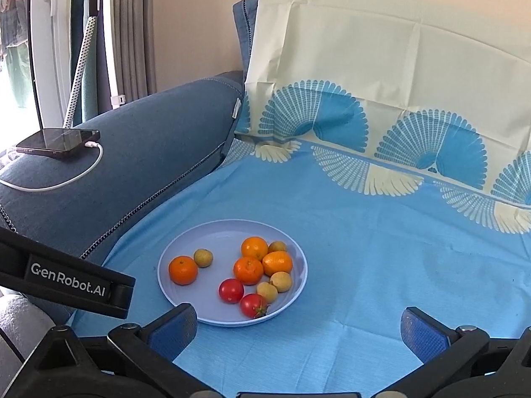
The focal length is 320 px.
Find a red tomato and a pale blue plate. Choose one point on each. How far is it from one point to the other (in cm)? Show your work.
Red tomato: at (231, 290), depth ≈ 35.5 cm
Pale blue plate: at (221, 237), depth ≈ 45.0 cm
Offset across the image ≈ 6.9 cm
Depth offset = 45.0 - 35.5 = 9.5 cm
Straight-line distance = √(offset across the image² + depth offset²) = √(6.9² + 9.5²) = 11.7 cm
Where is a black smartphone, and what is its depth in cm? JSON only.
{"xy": [49, 142], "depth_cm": 33.3}
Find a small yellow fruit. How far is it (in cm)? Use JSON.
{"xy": [282, 281], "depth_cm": 37.7}
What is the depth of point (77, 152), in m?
0.332
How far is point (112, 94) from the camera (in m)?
0.720
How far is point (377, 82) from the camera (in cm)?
61.3
